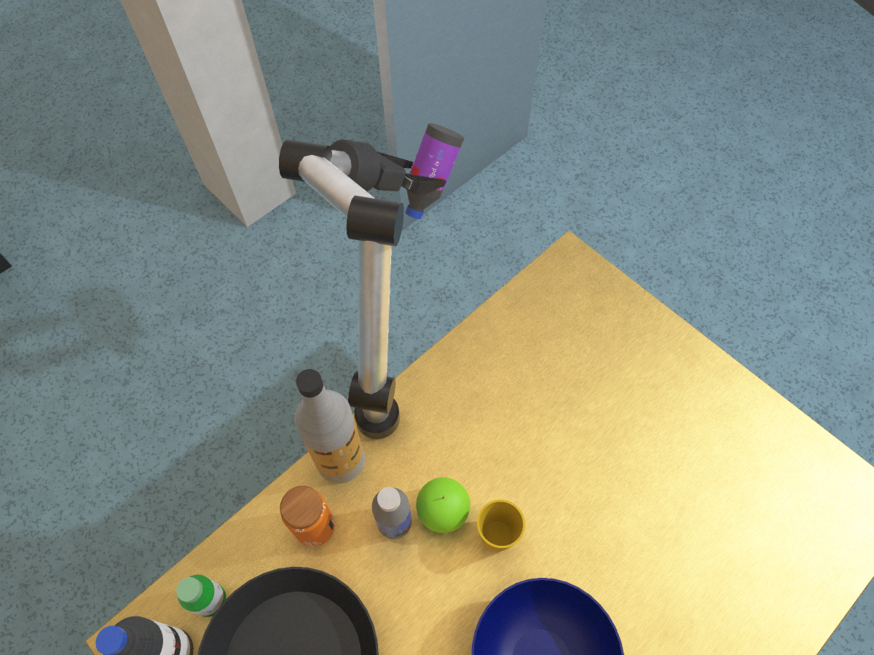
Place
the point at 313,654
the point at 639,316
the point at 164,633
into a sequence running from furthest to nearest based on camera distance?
the point at 639,316 > the point at 313,654 > the point at 164,633

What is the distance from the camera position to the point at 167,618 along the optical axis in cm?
99.6

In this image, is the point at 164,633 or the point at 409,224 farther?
the point at 409,224

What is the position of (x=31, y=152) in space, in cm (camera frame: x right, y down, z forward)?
(-126.2, -54.6, 220.5)

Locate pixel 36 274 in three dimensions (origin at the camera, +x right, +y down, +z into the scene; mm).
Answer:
(-1126, -148, 1989)

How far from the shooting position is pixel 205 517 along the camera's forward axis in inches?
65.45

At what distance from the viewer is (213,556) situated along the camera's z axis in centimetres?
103.6

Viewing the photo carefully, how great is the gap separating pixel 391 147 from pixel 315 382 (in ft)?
3.49

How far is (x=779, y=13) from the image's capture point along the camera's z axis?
98.09 inches

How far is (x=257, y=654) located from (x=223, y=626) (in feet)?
0.20

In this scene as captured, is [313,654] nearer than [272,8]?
Yes

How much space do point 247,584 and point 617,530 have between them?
0.54m

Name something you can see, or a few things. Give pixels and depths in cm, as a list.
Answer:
- jar [307, 516]: 94.3 cm

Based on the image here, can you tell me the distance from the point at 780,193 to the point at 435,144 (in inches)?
55.20

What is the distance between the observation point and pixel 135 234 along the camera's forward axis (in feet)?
6.73

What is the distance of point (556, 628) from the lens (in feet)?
3.22

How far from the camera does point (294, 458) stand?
1.73m

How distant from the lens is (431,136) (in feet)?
3.80
